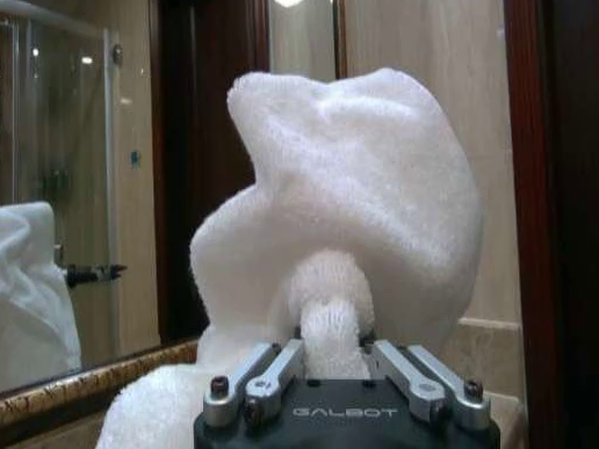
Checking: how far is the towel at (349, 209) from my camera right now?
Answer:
About 19.1 centimetres.
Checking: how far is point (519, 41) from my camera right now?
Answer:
About 77.3 centimetres.
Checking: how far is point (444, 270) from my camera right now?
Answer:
About 19.9 centimetres.
